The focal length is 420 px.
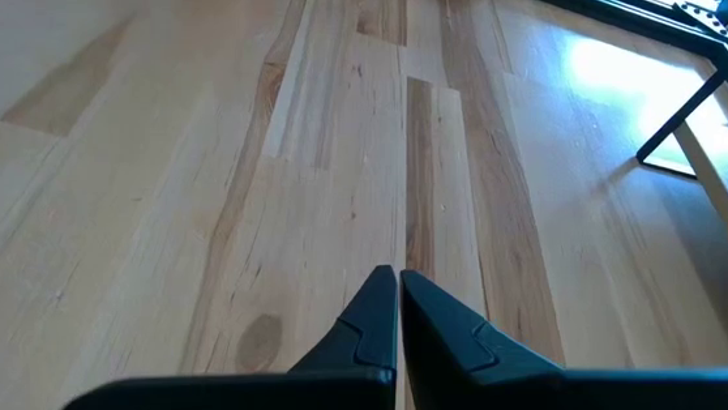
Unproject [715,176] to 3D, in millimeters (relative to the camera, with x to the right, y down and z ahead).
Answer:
(236, -19, 279)

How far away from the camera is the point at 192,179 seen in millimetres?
219

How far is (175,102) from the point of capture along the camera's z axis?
247mm

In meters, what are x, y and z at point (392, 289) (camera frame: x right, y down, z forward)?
(0.006, 0.018, 0.088)

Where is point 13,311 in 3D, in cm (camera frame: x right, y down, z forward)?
(-13.5, 4.1, 16.2)

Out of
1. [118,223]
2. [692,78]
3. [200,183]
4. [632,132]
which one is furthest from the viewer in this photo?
[692,78]

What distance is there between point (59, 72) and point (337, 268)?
19.2cm

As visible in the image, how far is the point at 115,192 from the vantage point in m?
0.203

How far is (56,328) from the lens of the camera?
0.531 feet

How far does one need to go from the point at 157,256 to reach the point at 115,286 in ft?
0.068

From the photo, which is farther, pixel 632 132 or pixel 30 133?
pixel 632 132

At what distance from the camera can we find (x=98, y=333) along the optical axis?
16.5 cm

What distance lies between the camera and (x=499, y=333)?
0.226ft

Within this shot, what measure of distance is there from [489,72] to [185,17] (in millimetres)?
243

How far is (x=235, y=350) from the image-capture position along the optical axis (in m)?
0.175

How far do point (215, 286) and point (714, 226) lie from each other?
0.363 m

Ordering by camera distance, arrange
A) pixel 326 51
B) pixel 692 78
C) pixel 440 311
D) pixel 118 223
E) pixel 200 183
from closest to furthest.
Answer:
pixel 440 311 → pixel 118 223 → pixel 200 183 → pixel 326 51 → pixel 692 78

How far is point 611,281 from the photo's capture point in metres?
0.257

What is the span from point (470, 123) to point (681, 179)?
7.61 inches

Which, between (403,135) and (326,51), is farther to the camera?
(326,51)

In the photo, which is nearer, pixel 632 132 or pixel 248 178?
pixel 248 178

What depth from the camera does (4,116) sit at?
0.211 m

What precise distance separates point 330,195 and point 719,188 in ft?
0.840
